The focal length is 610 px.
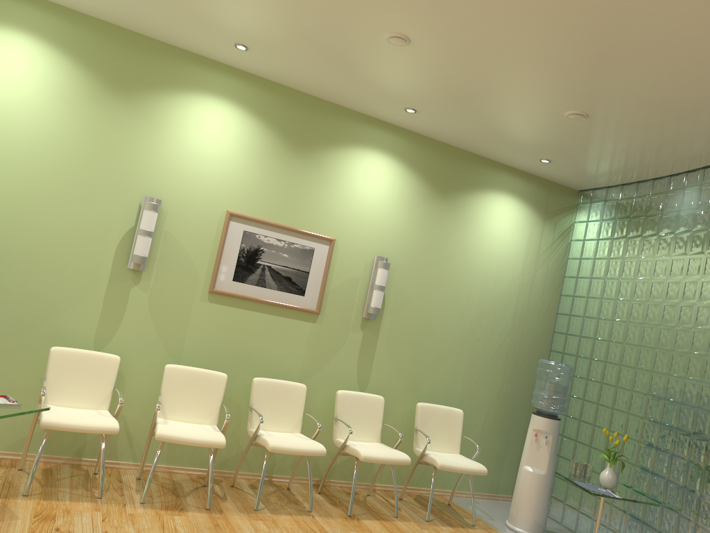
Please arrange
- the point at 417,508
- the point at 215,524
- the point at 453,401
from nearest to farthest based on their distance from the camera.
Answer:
the point at 215,524 → the point at 417,508 → the point at 453,401

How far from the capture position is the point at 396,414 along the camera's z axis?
580cm

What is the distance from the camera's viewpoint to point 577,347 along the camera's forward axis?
20.2 feet

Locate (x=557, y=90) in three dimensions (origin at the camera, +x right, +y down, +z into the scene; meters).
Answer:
(1.40, -1.21, 4.25)

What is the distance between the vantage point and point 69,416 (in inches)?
161

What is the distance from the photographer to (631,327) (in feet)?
18.3

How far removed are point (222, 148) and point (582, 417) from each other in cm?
417

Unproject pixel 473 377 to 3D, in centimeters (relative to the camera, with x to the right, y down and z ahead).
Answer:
(118, 111, 614)

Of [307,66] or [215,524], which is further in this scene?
[307,66]

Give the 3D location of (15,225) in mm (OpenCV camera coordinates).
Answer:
(-2480, -301, 4493)

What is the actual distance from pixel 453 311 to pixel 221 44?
10.5 ft

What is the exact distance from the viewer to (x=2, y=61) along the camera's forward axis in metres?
4.44

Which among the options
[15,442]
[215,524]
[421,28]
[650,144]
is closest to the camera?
[421,28]

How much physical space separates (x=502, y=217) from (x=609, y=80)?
2.43 m

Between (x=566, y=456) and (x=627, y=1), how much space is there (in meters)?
4.38

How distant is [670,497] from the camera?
4.71 metres

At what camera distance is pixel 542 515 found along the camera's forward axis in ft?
17.4

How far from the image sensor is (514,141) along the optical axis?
550 centimetres

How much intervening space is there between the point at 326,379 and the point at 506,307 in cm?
206

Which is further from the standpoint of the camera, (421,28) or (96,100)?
(96,100)

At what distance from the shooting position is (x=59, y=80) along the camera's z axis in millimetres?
4591

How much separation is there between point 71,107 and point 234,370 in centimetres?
241

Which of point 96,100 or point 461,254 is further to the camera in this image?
point 461,254
